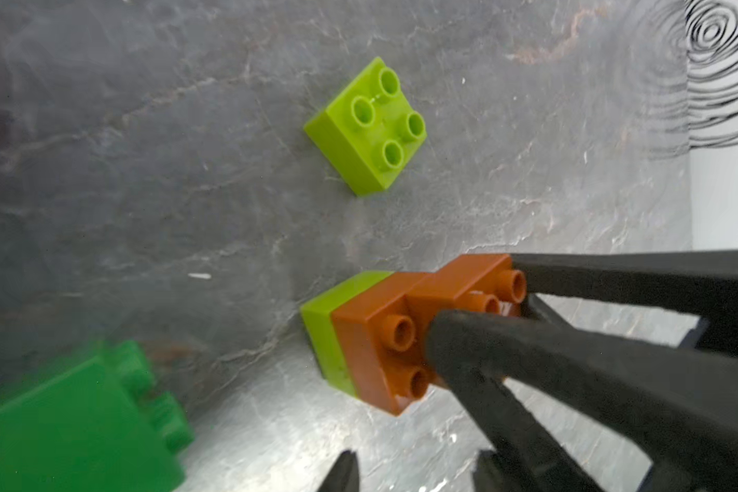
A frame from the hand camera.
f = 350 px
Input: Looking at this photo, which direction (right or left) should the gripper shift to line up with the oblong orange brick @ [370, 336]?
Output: left
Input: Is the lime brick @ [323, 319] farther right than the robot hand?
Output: no
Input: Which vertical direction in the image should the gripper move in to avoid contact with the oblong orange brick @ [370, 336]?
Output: down
